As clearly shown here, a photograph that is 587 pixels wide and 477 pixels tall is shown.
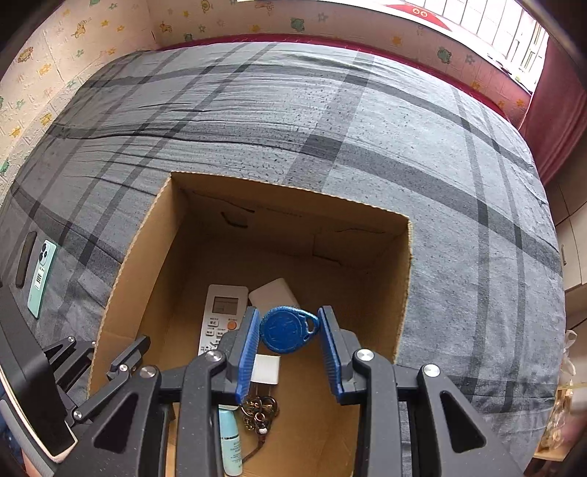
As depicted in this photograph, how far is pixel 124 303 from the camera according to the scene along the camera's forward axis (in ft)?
0.493

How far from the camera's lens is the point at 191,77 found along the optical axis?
0.459 metres

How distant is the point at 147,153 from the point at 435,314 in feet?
1.810

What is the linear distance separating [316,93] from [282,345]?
489mm

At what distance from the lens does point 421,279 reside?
0.248 metres

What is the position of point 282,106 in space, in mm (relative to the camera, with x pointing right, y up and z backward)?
(-14, 294, -378)

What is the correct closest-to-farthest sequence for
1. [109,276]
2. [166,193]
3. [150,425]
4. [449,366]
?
[150,425], [166,193], [449,366], [109,276]

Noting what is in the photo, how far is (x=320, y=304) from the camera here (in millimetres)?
240

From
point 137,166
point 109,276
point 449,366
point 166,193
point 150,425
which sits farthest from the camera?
point 137,166

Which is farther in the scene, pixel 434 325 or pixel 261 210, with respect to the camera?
pixel 434 325

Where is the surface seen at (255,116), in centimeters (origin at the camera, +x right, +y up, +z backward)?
(-6.4, 26.4, -37.1)

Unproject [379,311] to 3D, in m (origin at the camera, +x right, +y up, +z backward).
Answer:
(0.076, -0.048, -0.177)

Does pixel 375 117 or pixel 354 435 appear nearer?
pixel 354 435

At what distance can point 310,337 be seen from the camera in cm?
11.6

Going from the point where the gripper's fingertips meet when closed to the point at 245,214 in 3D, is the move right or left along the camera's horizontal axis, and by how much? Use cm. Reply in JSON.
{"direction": "left", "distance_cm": 4.4}

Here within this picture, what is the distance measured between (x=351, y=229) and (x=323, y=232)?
0.093 feet

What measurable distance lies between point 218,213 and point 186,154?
0.682 ft

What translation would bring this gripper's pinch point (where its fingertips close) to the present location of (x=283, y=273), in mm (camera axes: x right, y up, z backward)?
(-9, 15, -125)

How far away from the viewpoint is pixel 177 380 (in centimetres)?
6.8

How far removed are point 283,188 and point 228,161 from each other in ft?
0.683

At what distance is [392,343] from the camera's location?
0.127m

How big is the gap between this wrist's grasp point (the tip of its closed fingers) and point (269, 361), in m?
0.096

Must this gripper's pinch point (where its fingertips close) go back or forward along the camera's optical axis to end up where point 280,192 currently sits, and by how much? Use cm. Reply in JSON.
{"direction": "forward", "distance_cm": 4.3}

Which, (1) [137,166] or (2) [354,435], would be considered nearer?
(2) [354,435]

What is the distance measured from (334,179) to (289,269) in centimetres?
14.5

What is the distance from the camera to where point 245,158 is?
32.6cm

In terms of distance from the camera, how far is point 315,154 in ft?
1.057
